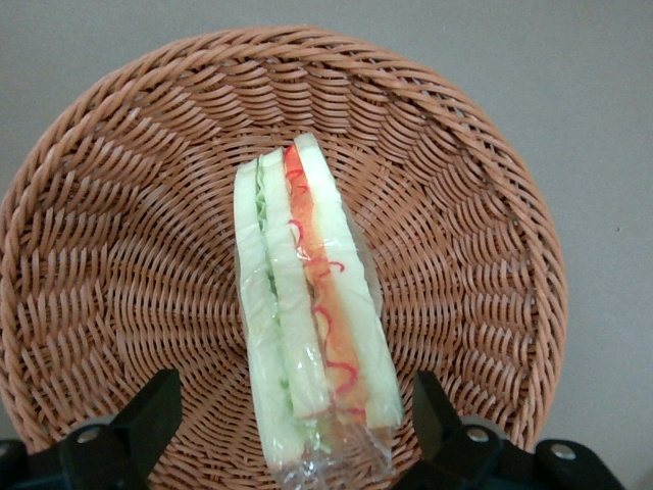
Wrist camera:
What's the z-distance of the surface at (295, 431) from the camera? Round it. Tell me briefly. 5 inches from the camera.
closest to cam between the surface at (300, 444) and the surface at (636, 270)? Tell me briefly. Pretty sure it's the surface at (300, 444).
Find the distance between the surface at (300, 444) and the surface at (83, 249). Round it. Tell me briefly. About 7 inches, straight-line.
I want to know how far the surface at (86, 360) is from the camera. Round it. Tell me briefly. Looks like 9 inches.
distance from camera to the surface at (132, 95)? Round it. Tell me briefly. Somewhere near 7 inches.
